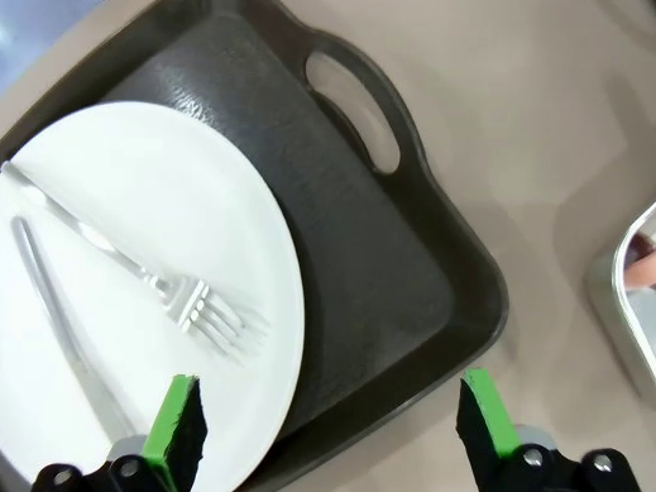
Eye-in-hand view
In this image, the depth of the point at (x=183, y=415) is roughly 12 cm.
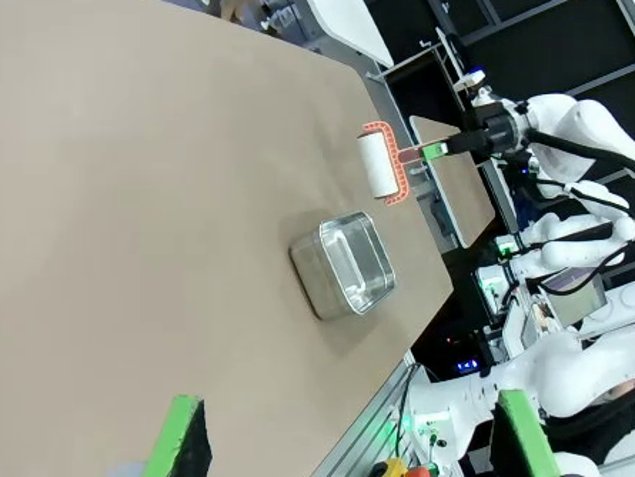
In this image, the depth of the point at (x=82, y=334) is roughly 35 cm.
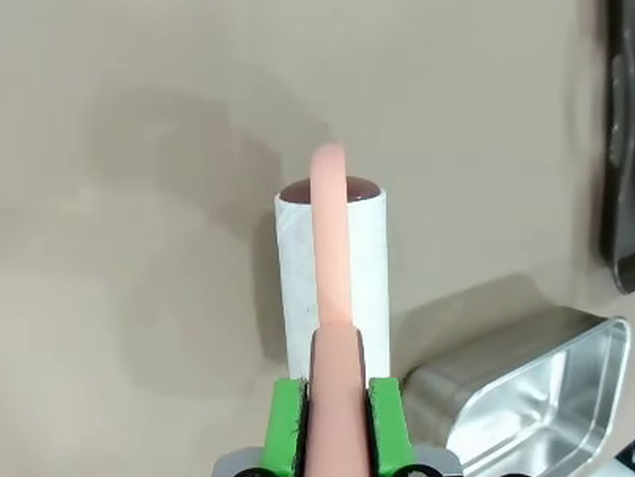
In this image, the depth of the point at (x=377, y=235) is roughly 20 cm.
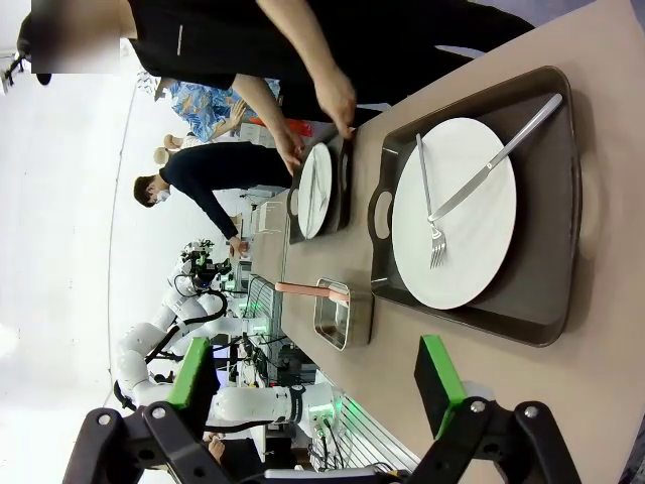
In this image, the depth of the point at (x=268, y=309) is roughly 236 cm.
